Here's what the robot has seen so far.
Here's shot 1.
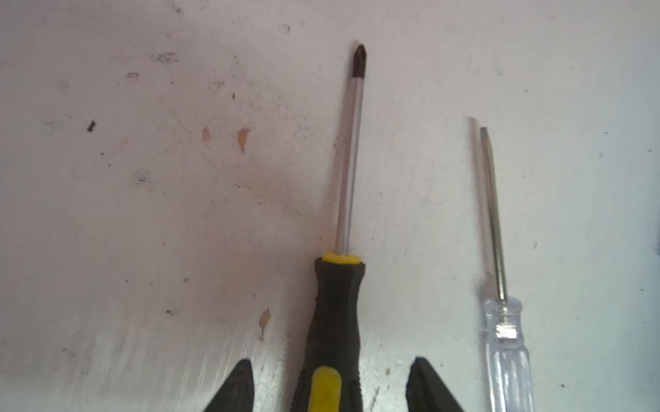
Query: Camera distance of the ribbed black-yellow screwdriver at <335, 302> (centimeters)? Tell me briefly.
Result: The depth is 11.9 centimeters.
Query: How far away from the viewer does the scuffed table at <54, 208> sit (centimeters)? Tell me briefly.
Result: I'd say 10.5 centimeters.
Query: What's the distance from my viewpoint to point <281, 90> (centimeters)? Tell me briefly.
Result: The camera is 12.2 centimeters from point <281, 90>.
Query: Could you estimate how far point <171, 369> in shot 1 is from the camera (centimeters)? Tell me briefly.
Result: Estimated at 11.8 centimeters.
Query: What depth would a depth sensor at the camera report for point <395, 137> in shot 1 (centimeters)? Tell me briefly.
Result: It's 13.6 centimeters away.
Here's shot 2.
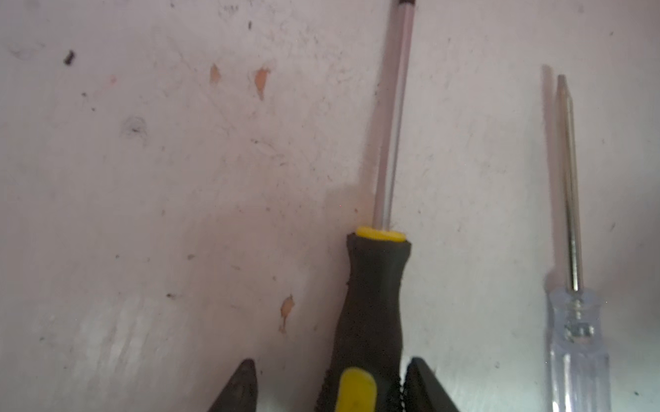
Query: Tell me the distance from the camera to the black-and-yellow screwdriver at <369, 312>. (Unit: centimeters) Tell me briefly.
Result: The black-and-yellow screwdriver at <369, 312> sits about 9.2 centimeters away.
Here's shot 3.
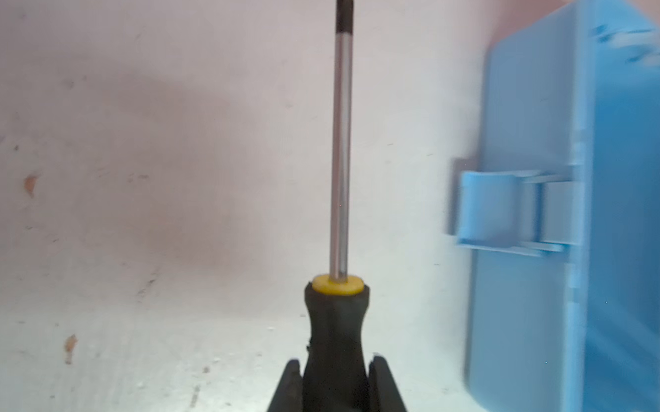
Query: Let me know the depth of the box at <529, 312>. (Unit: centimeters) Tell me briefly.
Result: It's 20.0 centimeters away.
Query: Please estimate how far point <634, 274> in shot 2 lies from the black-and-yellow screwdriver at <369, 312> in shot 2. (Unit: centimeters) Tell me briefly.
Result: Approximately 12.0 centimeters.
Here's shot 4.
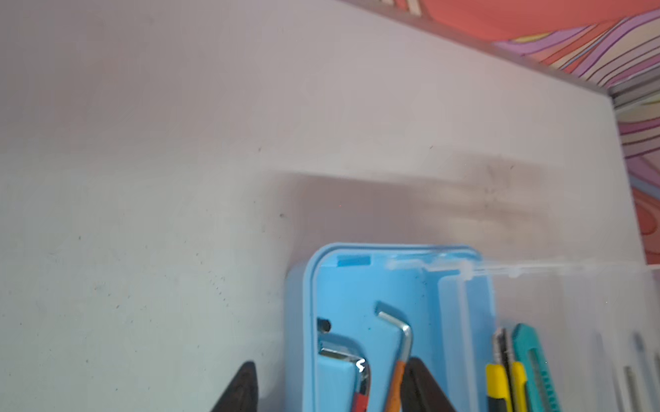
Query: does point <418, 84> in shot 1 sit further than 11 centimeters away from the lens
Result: Yes.
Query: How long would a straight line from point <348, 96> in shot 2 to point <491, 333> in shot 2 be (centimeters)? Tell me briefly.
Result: About 9.2 centimeters.
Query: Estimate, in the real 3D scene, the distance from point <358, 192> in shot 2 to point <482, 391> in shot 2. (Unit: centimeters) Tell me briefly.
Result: About 8.2 centimeters apart.
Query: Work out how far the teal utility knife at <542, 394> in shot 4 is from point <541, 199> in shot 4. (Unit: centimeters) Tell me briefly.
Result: Straight line: 25.2 centimeters.
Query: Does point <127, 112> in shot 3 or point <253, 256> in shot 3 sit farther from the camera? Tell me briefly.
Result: Point <253, 256> in shot 3.
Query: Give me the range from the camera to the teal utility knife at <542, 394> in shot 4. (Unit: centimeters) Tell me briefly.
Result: 25.0 centimeters from the camera.
